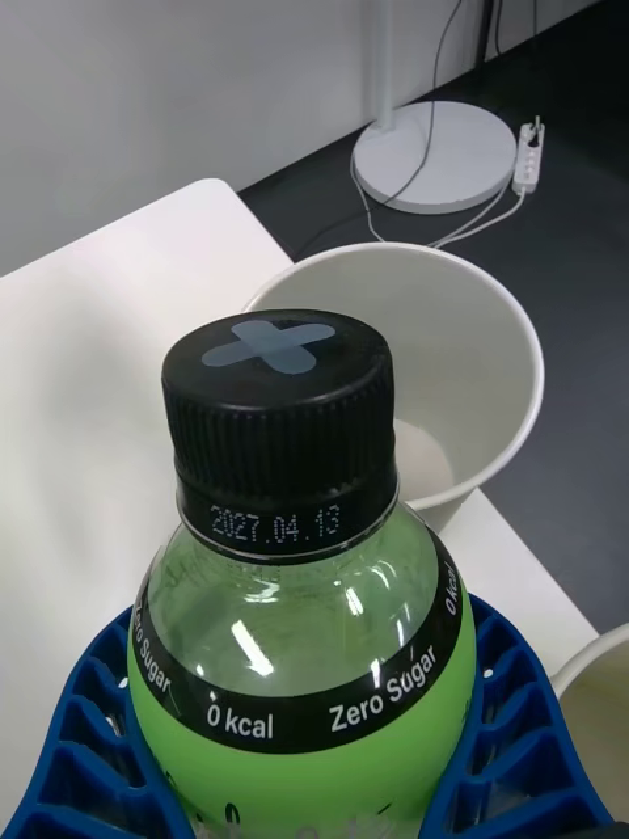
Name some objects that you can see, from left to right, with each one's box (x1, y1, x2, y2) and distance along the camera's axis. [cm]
1. white paper cup: [248, 244, 544, 531], 42.3 cm
2. white round lamp base: [354, 102, 516, 214], 180.8 cm
3. white power strip: [512, 117, 545, 195], 172.9 cm

